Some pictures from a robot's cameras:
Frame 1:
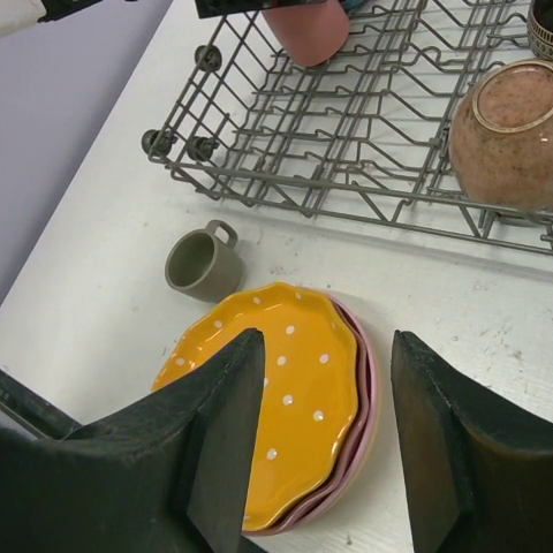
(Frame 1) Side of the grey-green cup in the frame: left.
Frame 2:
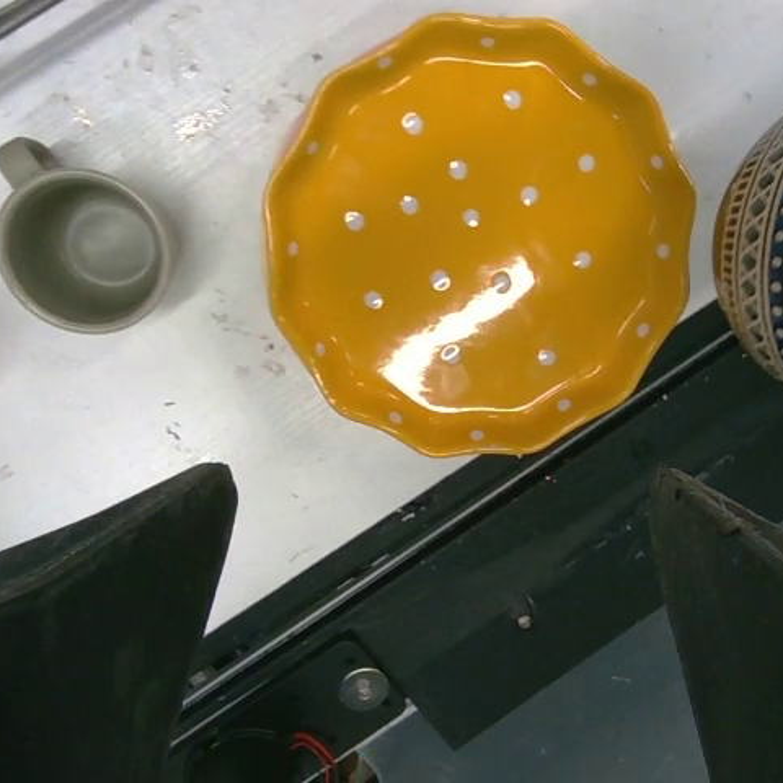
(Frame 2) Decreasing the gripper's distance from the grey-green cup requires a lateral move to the left.
